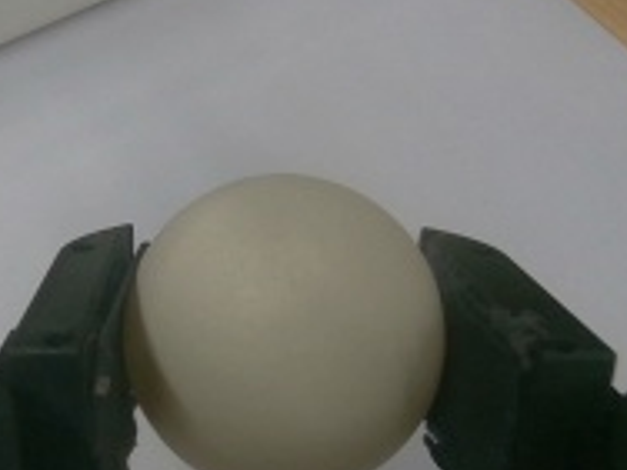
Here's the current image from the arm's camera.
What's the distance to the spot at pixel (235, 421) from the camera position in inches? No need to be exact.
3

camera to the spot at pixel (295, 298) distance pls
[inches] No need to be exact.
3

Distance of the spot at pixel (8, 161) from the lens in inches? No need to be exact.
11

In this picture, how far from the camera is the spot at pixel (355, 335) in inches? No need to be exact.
3

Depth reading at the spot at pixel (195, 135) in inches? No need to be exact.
12

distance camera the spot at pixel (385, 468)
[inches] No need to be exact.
10

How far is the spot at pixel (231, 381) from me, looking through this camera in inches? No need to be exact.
3

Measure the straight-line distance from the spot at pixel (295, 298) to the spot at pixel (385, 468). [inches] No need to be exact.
7

